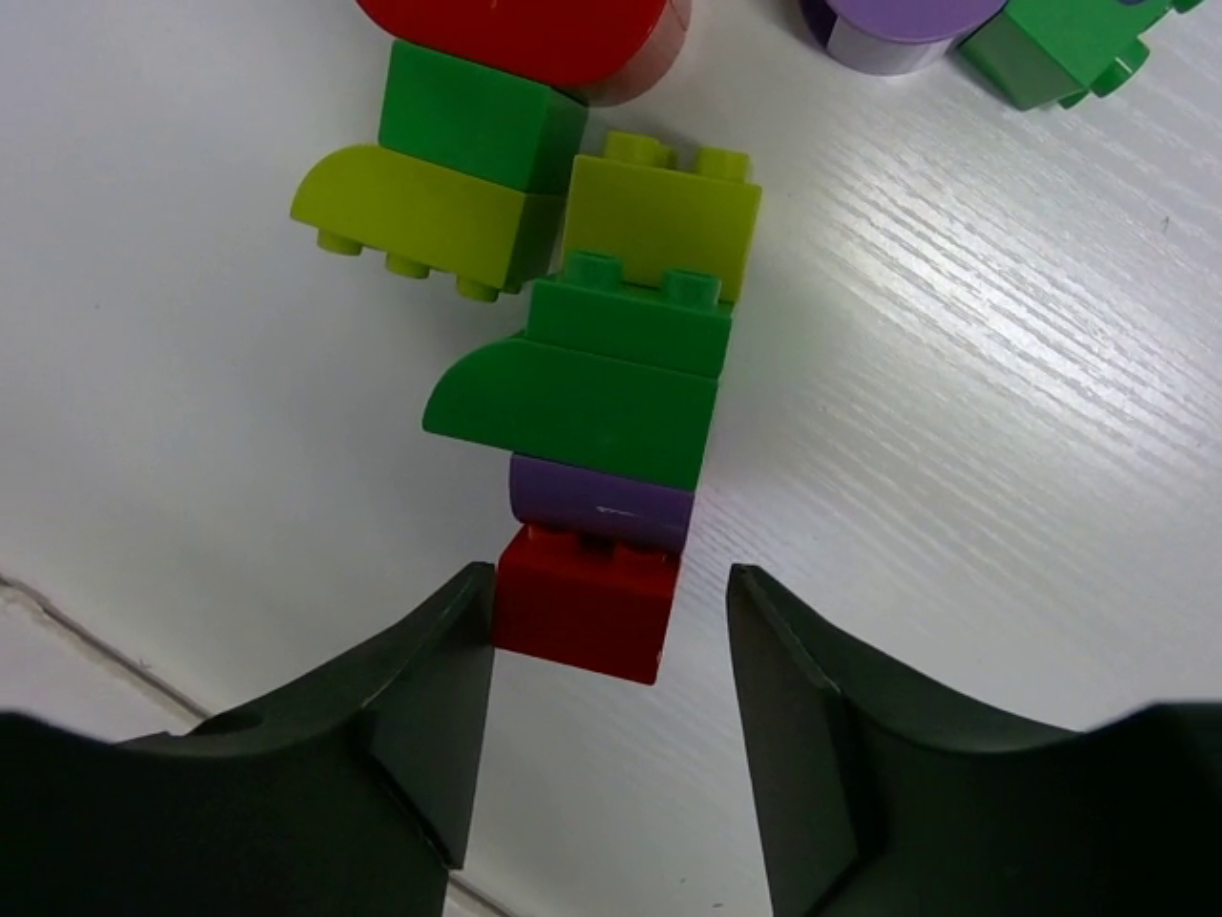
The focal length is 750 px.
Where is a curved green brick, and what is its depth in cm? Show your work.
Location: (592, 411)
Endpoints: (442, 378), (707, 436)
Size in the image = √((707 − 442)² + (436 − 378)²) = 271 px
Real size ≈ 4.3 cm
Distance = focal length × real size / size in the image = 750 × 4.3 / 271 = 11.9 cm
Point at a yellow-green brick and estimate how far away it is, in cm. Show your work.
Location: (663, 218)
Endpoints: (570, 195), (752, 231)
Size in the image = √((752 − 570)² + (231 − 195)²) = 186 px
Real size ≈ 3.1 cm
Distance = focal length × real size / size in the image = 750 × 3.1 / 186 = 12.5 cm
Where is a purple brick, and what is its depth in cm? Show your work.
Location: (569, 497)
Endpoints: (511, 486), (688, 524)
Size in the image = √((688 − 511)² + (524 − 486)²) = 181 px
Real size ≈ 3.0 cm
Distance = focal length × real size / size in the image = 750 × 3.0 / 181 = 12.4 cm
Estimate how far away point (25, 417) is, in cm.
21.8
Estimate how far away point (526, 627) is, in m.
0.132
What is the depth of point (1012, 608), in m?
0.183
